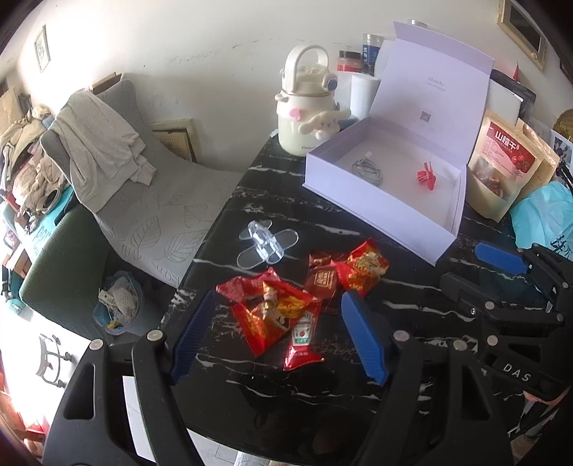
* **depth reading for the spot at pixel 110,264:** 740 millimeters
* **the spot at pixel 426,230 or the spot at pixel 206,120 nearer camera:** the spot at pixel 426,230
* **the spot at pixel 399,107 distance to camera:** 337 millimeters
